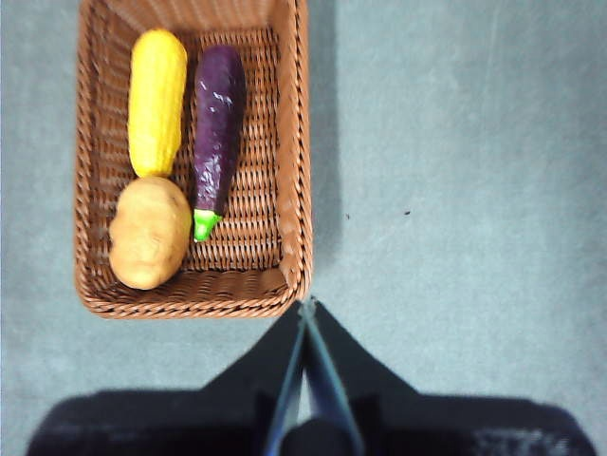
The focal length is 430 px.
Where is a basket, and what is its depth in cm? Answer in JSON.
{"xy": [251, 270], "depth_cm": 38.5}
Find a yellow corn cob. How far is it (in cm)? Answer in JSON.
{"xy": [158, 62], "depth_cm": 35.6}
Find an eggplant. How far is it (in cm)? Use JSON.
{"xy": [220, 71], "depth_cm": 35.1}
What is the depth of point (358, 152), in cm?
39.3
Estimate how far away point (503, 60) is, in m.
0.39
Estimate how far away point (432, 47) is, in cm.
39.2
